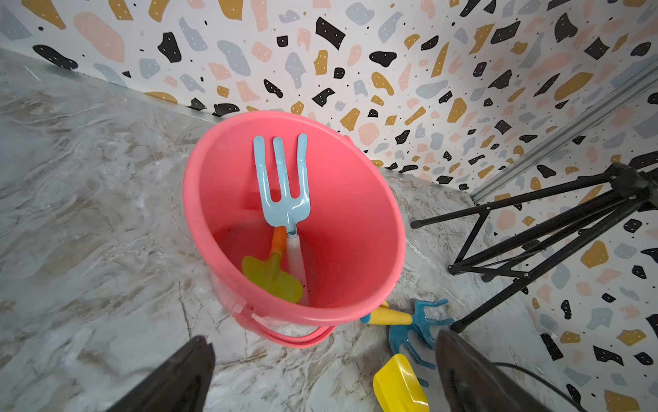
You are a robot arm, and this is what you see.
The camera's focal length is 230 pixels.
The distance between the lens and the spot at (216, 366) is 264 mm.
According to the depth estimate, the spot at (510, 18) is 387 mm from the camera.
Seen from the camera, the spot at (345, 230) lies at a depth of 317 mm.
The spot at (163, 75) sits 394 mm from the camera.
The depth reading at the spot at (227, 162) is 229 mm.
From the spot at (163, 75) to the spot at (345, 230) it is 396 mm.
